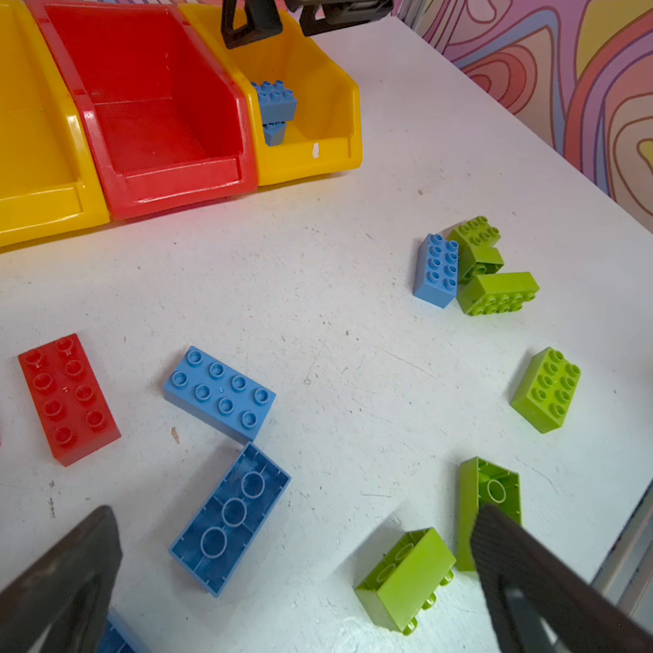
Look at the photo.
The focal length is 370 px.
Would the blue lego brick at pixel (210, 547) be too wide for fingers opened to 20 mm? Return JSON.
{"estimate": true}
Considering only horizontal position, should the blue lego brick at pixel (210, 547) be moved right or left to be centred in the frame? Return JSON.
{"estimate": "right"}
